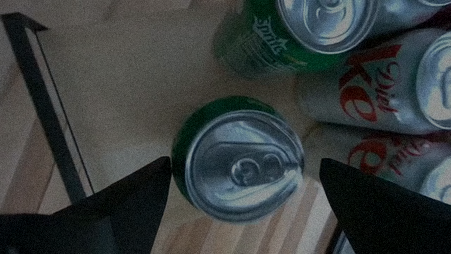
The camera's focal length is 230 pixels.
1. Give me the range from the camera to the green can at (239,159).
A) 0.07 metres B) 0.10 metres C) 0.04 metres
B)
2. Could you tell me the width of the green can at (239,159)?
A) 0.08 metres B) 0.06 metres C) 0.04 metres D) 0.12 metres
B)
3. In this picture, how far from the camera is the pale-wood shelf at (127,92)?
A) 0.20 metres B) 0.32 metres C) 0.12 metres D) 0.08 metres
A)
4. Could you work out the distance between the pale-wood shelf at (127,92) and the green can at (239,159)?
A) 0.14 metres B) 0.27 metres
A)
